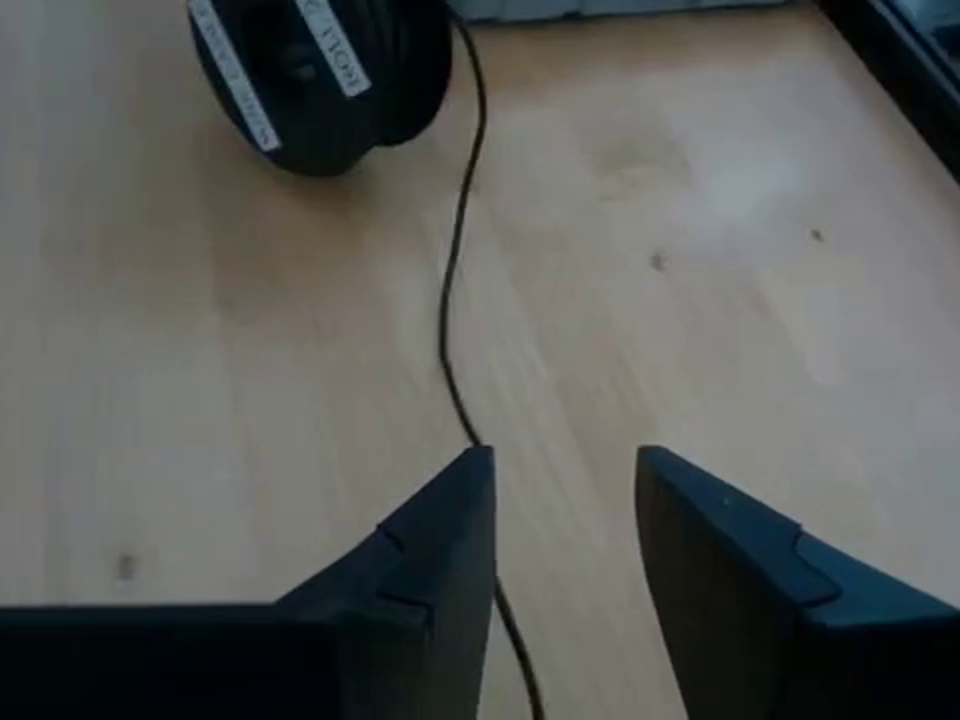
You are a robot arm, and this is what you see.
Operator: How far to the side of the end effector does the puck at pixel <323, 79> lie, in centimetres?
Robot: left by 5.8 cm
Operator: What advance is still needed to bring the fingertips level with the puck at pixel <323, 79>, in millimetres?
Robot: 88 mm
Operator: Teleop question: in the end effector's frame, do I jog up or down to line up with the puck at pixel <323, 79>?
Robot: up
